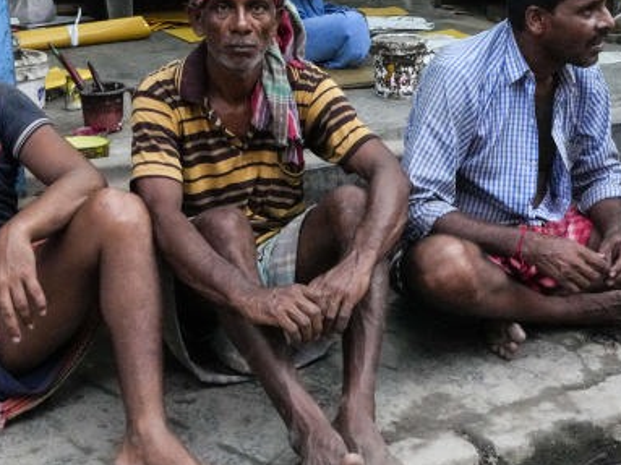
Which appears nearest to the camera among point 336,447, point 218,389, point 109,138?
point 336,447

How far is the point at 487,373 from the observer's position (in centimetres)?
314

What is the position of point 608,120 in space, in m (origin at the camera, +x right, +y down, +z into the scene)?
(0.96, -0.36, 3.36)

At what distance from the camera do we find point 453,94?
123 inches

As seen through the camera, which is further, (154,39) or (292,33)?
(154,39)

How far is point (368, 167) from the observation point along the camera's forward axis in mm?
2944

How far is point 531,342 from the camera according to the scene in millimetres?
3299

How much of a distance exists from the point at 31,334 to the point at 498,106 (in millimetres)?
1483

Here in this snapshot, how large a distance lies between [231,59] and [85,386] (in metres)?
1.01

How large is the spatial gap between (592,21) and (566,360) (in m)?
1.02

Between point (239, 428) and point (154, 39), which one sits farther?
point (154, 39)

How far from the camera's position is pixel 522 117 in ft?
10.6

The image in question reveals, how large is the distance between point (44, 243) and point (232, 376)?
66 cm

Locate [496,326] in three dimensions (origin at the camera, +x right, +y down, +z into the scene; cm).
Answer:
(57, 29, 324)

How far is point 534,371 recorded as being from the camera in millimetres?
3141

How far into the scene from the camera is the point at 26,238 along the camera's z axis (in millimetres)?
2533

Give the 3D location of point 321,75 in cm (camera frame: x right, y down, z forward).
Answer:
(4, -46, 309)

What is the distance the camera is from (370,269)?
2.71 m

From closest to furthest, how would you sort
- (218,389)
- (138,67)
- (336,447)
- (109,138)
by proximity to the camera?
(336,447) → (218,389) → (109,138) → (138,67)

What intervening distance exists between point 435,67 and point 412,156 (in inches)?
10.9

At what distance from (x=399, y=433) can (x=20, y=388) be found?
3.20 ft

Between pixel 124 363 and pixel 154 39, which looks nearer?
pixel 124 363

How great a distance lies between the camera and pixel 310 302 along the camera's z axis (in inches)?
102
